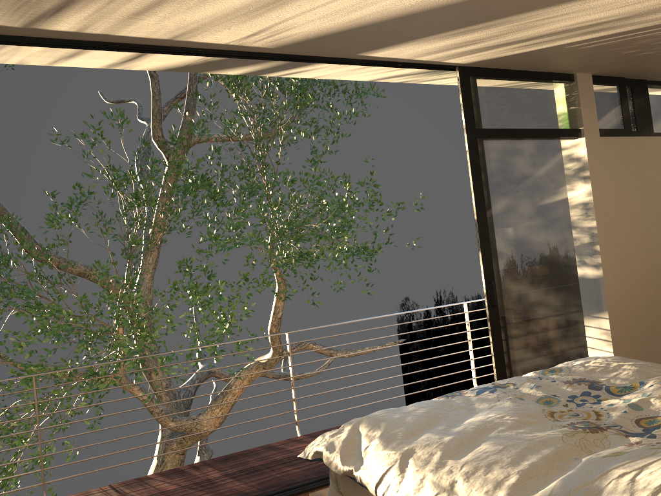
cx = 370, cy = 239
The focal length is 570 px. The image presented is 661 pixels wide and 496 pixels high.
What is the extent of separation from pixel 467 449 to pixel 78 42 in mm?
2627

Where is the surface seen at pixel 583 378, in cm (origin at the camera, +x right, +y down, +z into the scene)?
(99, 64, 264)

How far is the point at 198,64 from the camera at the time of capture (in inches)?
140

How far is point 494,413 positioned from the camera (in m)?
2.14

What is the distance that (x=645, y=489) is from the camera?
4.10ft

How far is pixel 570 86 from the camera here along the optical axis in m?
4.37

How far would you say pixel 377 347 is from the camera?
38.8 ft

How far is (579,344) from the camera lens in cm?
418

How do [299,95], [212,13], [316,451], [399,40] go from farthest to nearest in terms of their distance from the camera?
[299,95], [399,40], [212,13], [316,451]

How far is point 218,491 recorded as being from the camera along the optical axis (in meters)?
3.29

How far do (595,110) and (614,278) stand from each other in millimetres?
1302

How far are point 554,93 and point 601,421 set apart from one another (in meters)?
2.89

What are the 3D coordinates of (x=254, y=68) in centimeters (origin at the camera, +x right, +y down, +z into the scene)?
(-76, -112, 374)

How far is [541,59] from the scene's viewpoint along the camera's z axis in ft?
12.5

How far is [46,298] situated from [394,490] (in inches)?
270

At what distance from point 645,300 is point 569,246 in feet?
2.82

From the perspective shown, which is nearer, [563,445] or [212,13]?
[563,445]

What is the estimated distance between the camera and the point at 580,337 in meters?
4.19

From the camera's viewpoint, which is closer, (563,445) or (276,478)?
(563,445)

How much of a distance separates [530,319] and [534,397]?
168cm

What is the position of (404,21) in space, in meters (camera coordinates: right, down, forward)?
(0.16, -1.05, 2.75)

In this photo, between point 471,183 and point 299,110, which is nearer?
point 471,183

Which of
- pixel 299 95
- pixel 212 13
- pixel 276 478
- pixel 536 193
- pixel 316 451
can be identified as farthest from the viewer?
pixel 299 95
